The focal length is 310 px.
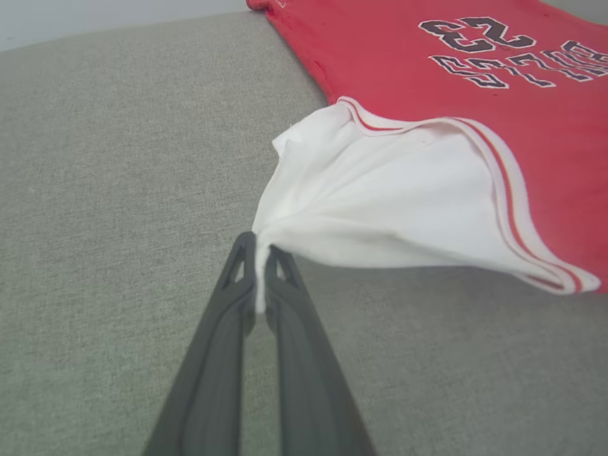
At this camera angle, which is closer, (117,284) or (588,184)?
(117,284)

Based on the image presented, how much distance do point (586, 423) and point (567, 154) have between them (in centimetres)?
15.7

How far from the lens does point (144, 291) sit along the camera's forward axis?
0.15 m

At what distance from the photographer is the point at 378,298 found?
0.544 feet

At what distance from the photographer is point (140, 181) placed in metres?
0.19

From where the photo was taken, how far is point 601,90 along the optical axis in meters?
0.26

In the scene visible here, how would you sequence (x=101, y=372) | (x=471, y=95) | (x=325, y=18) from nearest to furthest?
(x=101, y=372)
(x=471, y=95)
(x=325, y=18)

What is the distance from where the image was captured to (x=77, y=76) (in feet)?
0.83

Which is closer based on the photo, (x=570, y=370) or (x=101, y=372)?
(x=101, y=372)

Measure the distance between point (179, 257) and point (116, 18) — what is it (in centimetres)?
52.4

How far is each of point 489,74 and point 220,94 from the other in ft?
0.74

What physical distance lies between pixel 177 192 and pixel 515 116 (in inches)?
9.54

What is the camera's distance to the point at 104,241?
0.17 meters

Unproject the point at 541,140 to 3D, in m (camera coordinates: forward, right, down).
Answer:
(0.215, 0.158, -0.058)

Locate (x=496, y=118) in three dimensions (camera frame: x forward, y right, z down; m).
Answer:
(0.226, 0.135, -0.078)

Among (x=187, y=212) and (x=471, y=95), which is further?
(x=471, y=95)

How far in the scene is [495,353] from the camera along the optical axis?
16.1cm

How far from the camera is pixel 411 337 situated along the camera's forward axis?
6.30 inches

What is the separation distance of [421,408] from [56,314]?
7.27 inches

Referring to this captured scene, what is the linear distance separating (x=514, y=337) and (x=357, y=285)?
8.2cm

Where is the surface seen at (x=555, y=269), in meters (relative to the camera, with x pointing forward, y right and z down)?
(0.168, 0.129, 0.021)

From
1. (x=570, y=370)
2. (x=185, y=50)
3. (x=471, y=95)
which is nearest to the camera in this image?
(x=570, y=370)

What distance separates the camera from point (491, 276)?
0.18 m
